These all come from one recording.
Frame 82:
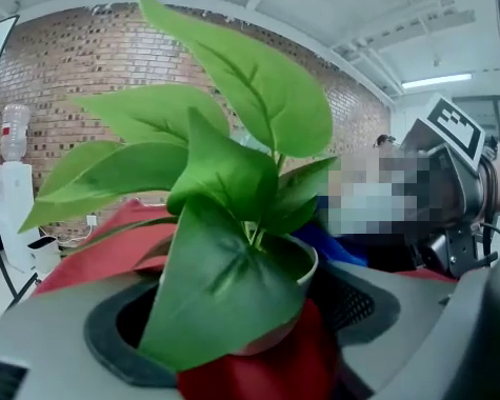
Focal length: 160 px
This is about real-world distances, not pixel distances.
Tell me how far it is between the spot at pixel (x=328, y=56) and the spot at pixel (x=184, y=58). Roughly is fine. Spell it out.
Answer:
two hundred nineteen centimetres
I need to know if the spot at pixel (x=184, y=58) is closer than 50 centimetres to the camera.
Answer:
no
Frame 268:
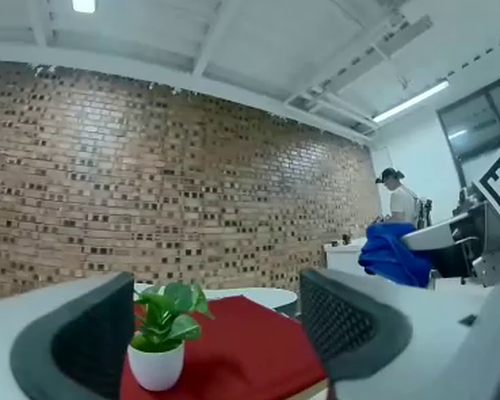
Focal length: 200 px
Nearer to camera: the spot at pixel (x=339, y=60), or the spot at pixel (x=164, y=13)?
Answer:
the spot at pixel (x=164, y=13)
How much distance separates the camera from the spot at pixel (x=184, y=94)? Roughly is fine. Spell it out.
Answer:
two hundred eleven centimetres
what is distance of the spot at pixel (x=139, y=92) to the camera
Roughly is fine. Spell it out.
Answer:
one hundred eighty-one centimetres
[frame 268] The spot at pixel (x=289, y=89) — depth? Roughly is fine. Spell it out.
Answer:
three hundred centimetres
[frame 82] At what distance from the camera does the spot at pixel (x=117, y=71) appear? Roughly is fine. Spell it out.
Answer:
ninety-three centimetres
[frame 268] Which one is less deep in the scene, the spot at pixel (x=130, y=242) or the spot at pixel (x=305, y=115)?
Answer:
the spot at pixel (x=130, y=242)
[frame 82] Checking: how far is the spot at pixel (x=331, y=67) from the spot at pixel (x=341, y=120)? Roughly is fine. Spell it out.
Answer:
eighty-nine centimetres
